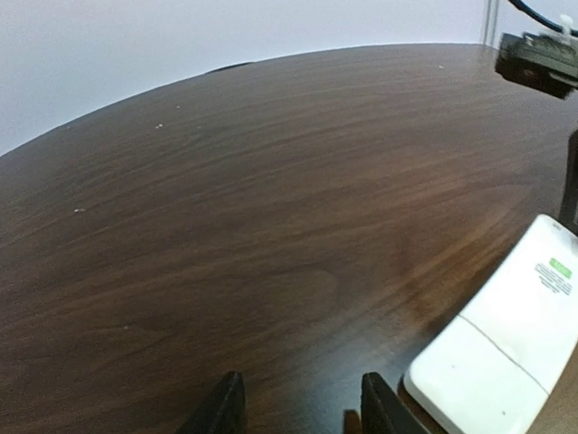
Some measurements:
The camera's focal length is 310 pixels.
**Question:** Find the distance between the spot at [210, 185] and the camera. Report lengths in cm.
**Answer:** Roughly 22.2 cm

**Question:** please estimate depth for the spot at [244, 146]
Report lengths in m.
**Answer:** Roughly 0.258 m

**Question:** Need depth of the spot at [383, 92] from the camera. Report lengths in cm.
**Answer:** Roughly 32.7 cm

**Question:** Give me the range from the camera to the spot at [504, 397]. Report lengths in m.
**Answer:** Roughly 0.081 m

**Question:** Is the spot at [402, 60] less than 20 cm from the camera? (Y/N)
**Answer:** N

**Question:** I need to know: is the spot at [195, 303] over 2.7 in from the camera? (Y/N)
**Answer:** Y

